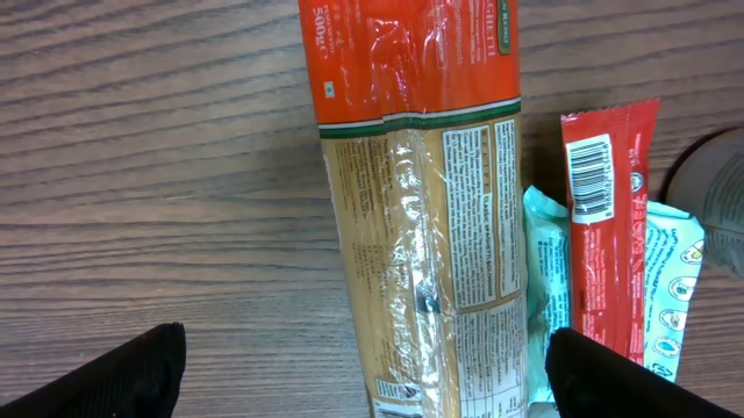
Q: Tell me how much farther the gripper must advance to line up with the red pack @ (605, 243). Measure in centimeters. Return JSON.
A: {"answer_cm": 5.6}
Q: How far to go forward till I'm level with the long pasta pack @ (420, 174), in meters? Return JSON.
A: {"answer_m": 0.060}
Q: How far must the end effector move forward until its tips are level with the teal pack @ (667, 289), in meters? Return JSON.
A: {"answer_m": 0.066}
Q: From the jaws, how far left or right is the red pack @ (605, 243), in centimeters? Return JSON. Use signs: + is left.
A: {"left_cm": -9.2}
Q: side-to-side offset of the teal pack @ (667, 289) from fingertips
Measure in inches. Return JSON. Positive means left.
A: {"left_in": -5.3}
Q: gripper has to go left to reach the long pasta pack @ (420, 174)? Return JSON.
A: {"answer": false}
